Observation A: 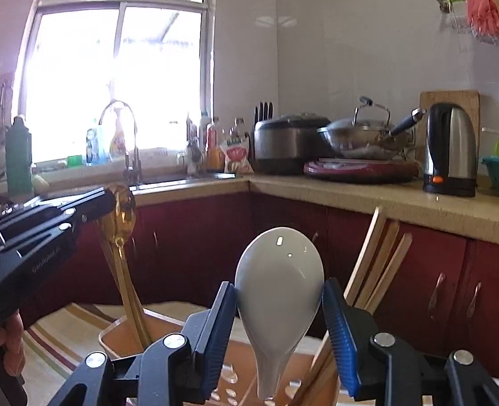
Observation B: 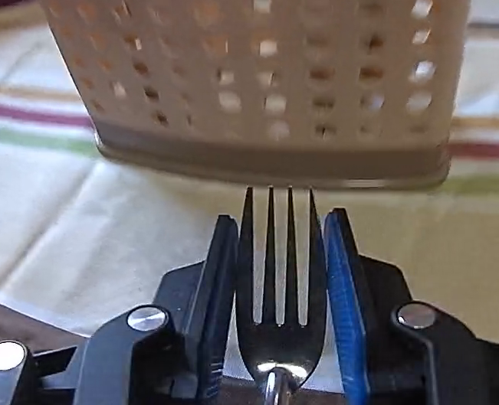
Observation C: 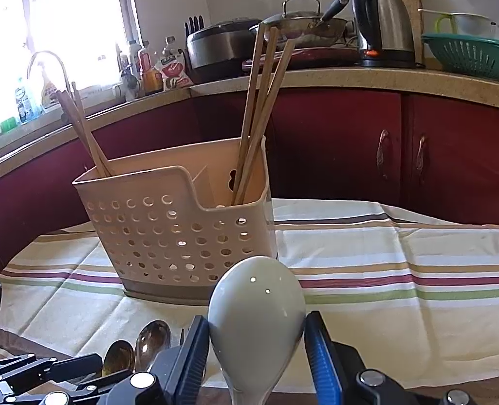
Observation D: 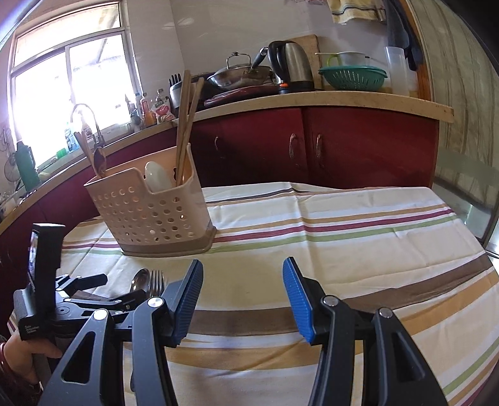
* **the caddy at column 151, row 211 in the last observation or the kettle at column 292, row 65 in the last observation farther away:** the kettle
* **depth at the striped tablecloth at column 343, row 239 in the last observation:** 10 inches
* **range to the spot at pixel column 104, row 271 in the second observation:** 8 inches
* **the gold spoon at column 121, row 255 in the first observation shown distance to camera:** 9 inches
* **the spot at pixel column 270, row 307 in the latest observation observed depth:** 7 inches
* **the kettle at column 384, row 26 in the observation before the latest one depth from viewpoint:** 23 inches
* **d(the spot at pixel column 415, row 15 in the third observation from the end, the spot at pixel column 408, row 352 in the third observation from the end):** 4 inches
